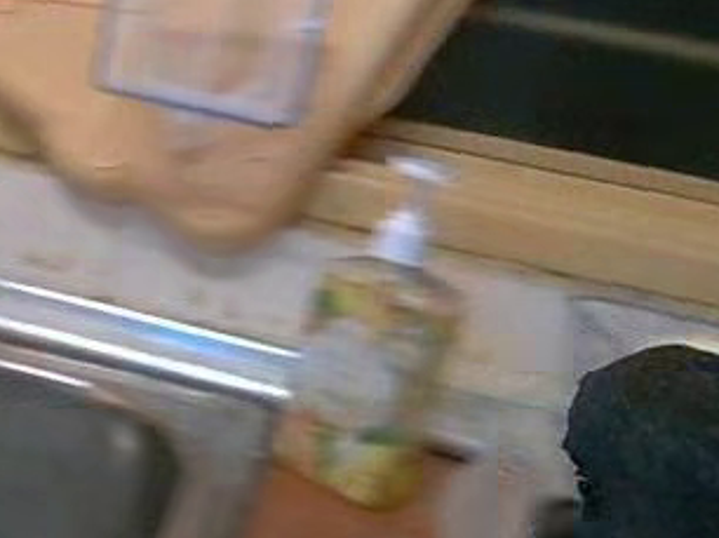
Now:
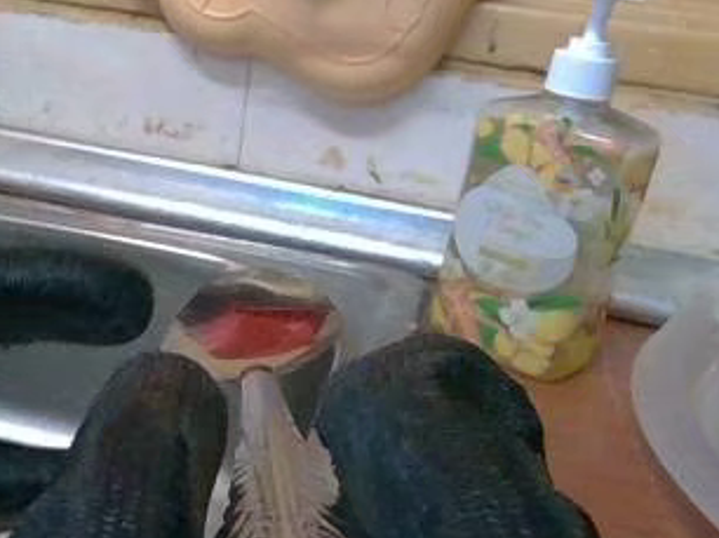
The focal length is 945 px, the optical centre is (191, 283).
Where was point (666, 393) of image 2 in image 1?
[466, 523]
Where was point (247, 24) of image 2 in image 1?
[121, 175]
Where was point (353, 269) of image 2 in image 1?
[207, 398]
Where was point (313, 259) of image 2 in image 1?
[171, 388]
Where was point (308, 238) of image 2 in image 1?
[168, 370]
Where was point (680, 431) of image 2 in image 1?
out of view
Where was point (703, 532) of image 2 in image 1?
out of view
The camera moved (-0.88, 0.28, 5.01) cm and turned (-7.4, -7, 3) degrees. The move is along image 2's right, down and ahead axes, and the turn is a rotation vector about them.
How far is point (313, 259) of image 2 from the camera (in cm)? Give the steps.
In image 1: (171, 388)
Lens distortion: small
With the camera's turn undone = (171, 388) rotated by (7.4, 7, -3) degrees = (289, 264)
Parallax in x = 289 − 313 = -24 px
Pixels from centre = 289 − 191 = 98 px
Depth = (focal length × move right − pixels from centre × move ahead) ÷ parallax = (945 × (-0.88) − 98 × 5.01) ÷ (-24) = (-831.6 − 490.98) ÷ (-24) = -1322.58 ÷ (-24) = 55.1 cm
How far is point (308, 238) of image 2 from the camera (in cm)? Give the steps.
In image 1: (168, 370)
Lens distortion: small
With the camera's turn undone = (168, 370) rotated by (7.4, 7, -3) degrees = (285, 246)
Parallax in x = 285 − 308 = -23 px
Pixels from centre = 285 − 191 = 94 px
Depth = (focal length × move right − pixels from centre × move ahead) ÷ parallax = (945 × (-0.88) − 94 × 5.01) ÷ (-23) = (-831.6 − 470.94) ÷ (-23) = -1302.54 ÷ (-23) = 56.6 cm
